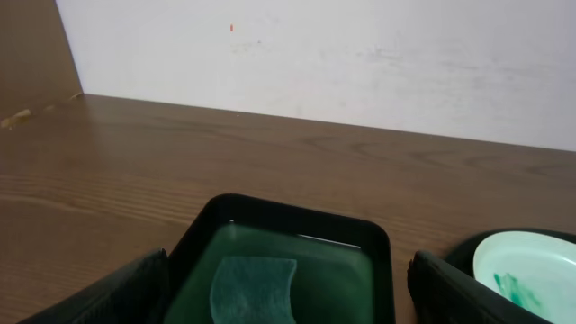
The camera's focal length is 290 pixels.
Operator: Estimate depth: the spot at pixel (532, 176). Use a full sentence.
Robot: The photo places the spot at pixel (532, 176) at a depth of 47.7 centimetres.
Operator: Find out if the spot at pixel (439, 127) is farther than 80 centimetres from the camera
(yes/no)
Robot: No
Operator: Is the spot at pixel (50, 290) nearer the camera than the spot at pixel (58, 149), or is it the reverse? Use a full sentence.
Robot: Comparing the spot at pixel (50, 290) and the spot at pixel (58, 149), the smaller distance from the camera belongs to the spot at pixel (50, 290).
